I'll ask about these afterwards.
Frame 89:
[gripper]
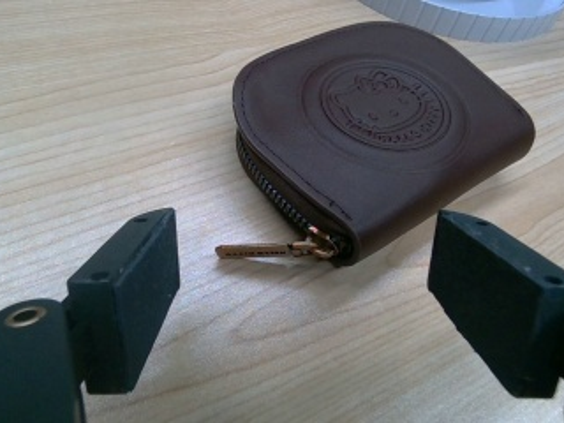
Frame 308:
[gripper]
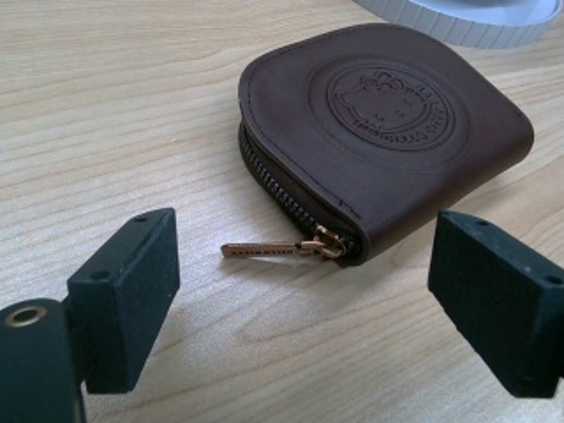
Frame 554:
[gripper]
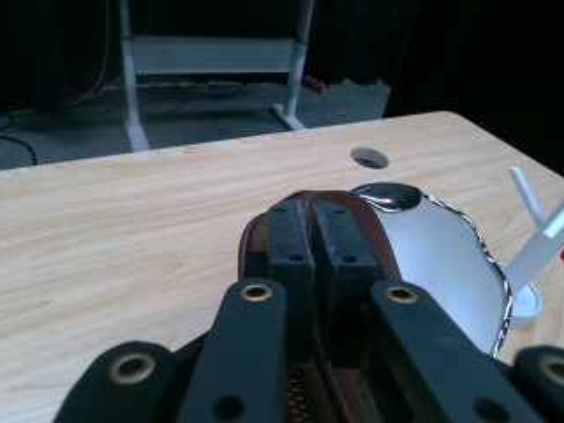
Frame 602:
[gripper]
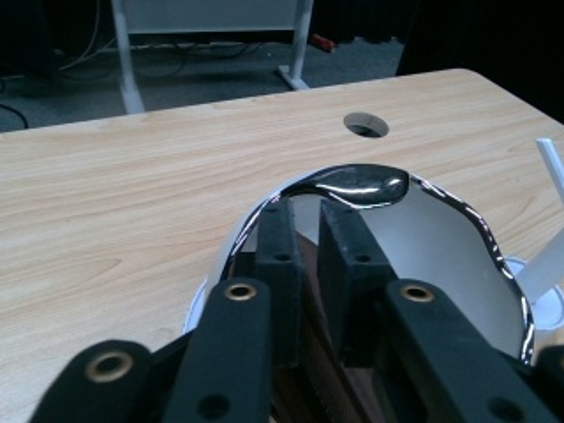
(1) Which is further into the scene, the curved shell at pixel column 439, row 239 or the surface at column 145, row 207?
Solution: The surface at column 145, row 207.
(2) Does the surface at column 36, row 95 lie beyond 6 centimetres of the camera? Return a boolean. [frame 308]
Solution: True
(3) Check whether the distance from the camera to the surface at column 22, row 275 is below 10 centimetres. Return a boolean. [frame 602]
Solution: False
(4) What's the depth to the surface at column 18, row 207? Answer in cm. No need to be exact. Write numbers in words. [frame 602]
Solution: Twenty-seven centimetres.
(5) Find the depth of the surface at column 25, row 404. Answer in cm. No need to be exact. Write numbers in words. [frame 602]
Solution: Nineteen centimetres.
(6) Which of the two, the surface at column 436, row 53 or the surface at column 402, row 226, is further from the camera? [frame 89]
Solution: The surface at column 436, row 53.
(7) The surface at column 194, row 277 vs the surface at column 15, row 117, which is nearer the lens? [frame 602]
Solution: The surface at column 194, row 277.
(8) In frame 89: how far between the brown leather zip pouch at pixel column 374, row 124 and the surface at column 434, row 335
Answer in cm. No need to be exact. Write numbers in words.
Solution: Seven centimetres.
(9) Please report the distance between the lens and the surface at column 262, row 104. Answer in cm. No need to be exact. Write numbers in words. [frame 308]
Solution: Thirteen centimetres.
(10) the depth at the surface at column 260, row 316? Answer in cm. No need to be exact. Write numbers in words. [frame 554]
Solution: Six centimetres.
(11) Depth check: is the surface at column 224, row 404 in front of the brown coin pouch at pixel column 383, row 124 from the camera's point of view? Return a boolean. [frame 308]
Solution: True
